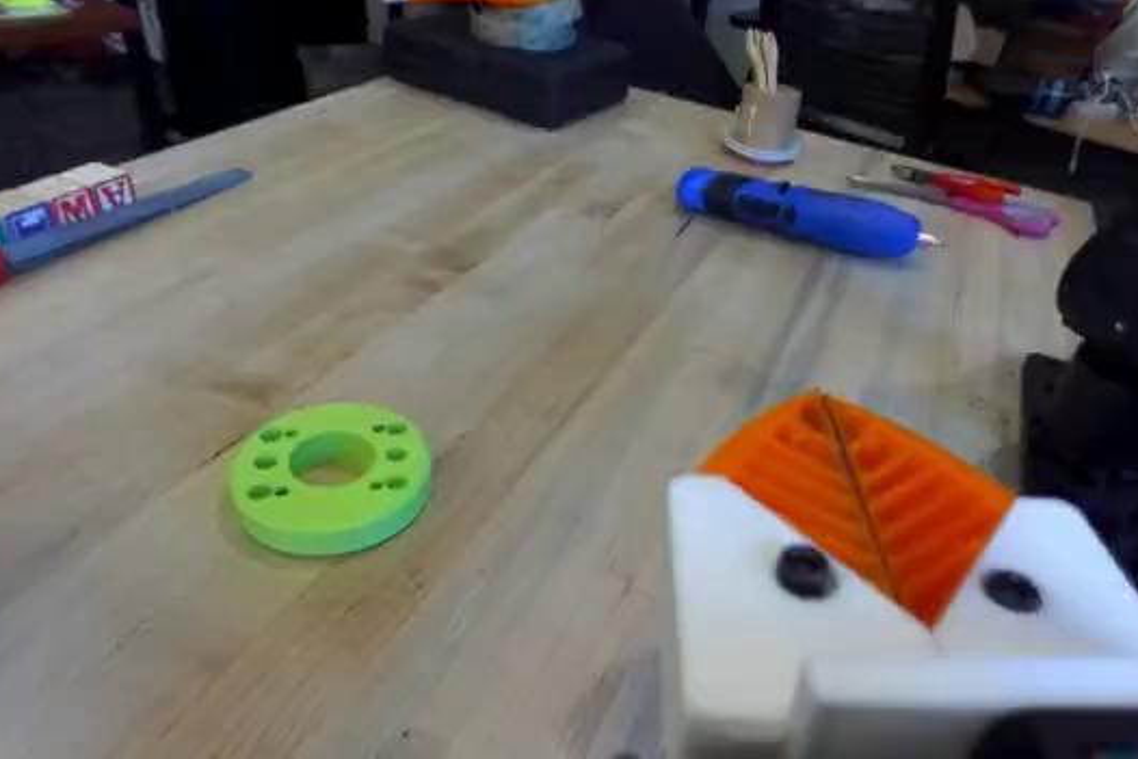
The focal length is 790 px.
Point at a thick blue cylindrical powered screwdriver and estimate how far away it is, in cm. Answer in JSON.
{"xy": [842, 221], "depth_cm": 64.2}
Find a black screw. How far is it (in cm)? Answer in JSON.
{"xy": [803, 565], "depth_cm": 11.3}
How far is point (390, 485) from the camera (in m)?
0.36
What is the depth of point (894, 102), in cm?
153.8
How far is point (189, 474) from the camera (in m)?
0.38
